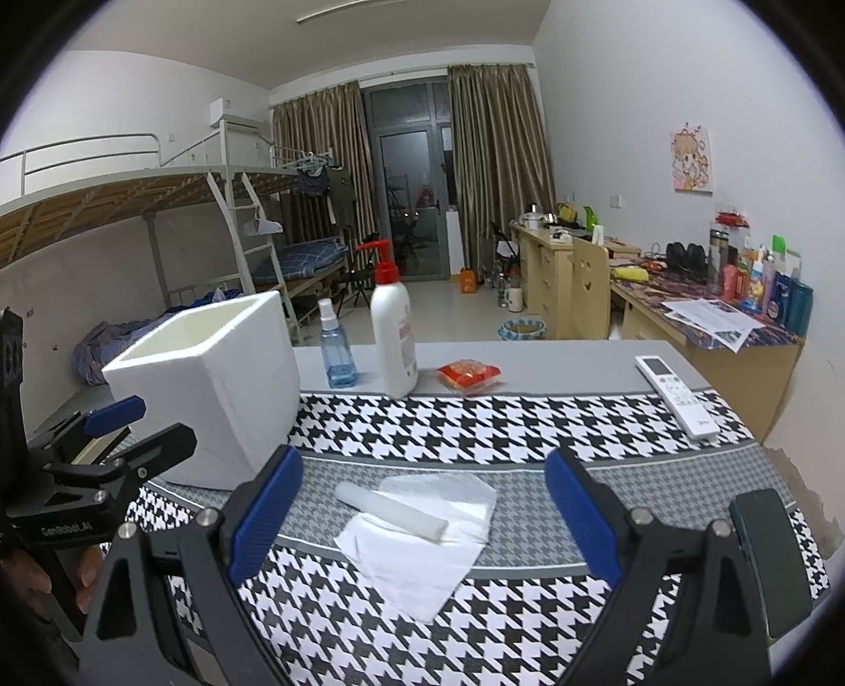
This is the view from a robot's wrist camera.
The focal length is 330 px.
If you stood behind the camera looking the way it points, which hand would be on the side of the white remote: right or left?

Right

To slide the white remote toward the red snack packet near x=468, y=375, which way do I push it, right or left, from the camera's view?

Left

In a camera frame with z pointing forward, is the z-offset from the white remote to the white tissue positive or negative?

Negative

